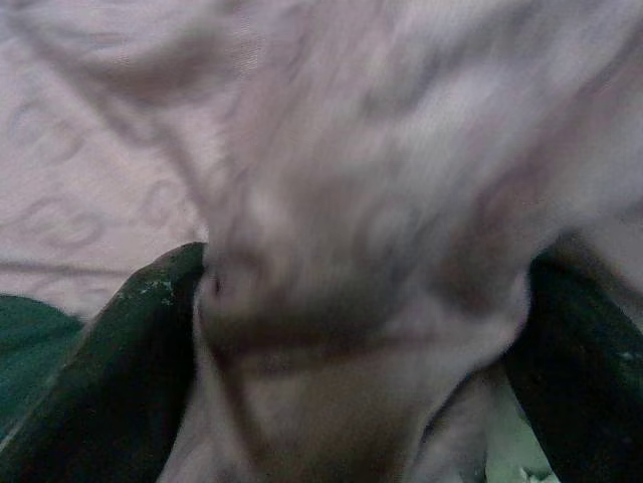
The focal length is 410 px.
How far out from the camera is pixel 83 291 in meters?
0.097

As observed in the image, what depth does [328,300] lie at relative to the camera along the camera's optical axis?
6.7 centimetres

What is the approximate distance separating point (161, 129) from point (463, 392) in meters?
0.085

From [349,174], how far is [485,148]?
22mm

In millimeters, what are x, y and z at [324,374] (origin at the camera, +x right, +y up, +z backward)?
(0, -22, -68)

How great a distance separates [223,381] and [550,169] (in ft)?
0.215

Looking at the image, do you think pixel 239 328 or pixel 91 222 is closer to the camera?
pixel 239 328

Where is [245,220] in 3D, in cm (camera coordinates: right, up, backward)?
(-1.4, 0.4, -7.1)

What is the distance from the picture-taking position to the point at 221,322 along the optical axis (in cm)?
7.2

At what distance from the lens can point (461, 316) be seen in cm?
7.2

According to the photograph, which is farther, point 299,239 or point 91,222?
point 91,222

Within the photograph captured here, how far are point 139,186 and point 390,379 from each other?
0.070 m

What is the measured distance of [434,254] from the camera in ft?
0.221

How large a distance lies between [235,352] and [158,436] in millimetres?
18

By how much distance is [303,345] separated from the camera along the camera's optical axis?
0.069 meters

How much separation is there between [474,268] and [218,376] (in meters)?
0.049

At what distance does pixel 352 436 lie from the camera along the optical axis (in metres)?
0.067

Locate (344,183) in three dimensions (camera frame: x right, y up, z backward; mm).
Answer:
(3, 9, -63)

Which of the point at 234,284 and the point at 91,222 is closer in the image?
the point at 234,284

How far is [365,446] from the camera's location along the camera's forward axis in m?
0.068

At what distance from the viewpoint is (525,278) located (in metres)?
0.071
